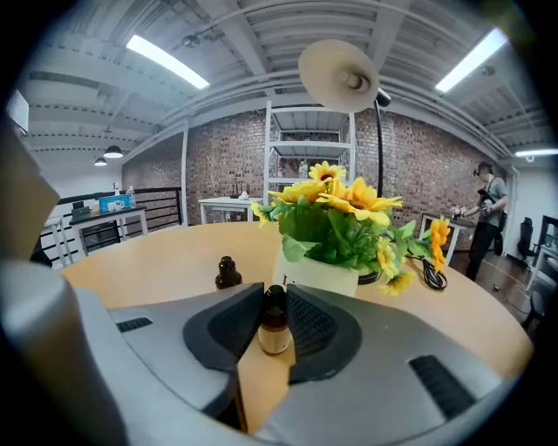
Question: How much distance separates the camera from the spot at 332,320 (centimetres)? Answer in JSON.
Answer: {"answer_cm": 6.1}

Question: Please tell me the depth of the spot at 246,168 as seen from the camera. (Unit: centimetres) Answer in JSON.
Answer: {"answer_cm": 228.0}

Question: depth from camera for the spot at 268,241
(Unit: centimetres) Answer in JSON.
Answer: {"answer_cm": 39.6}

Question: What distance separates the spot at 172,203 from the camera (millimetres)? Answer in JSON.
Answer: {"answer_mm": 2663}

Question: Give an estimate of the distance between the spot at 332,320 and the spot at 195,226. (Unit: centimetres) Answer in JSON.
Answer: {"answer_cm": 59.2}

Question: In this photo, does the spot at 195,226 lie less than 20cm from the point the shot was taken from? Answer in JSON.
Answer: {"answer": false}

